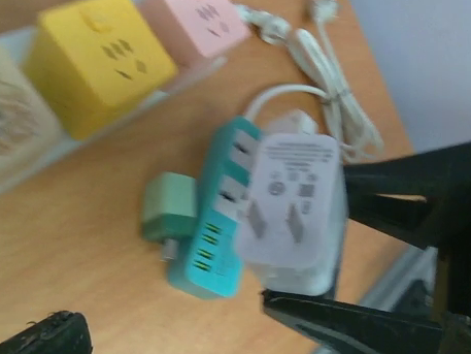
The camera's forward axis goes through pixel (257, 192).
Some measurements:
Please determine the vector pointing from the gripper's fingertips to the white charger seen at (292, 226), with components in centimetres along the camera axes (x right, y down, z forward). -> (1.0, -2.3, 3.2)
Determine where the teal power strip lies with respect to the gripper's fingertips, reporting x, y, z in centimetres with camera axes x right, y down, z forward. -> (-3.9, 2.3, 20.9)
